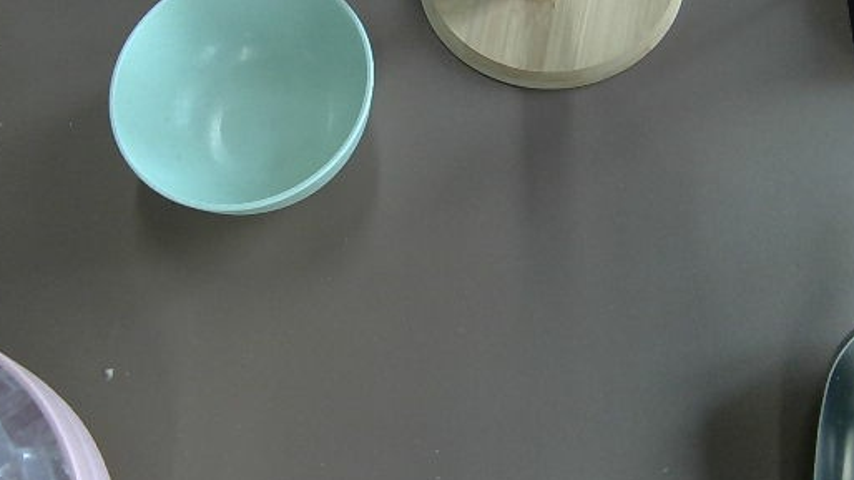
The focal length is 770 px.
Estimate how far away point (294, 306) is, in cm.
40.0
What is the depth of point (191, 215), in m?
0.42
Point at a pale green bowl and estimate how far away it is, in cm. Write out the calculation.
Pixel: (243, 80)
Edges: (110, 89), (371, 89)
Size in pixels = 371 - 110 = 261 px
Physical size ≈ 13.3 cm
Distance = focal length · physical size / size in pixels = 770 · 13.3 / 261 = 39.2 cm
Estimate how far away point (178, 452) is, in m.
0.38
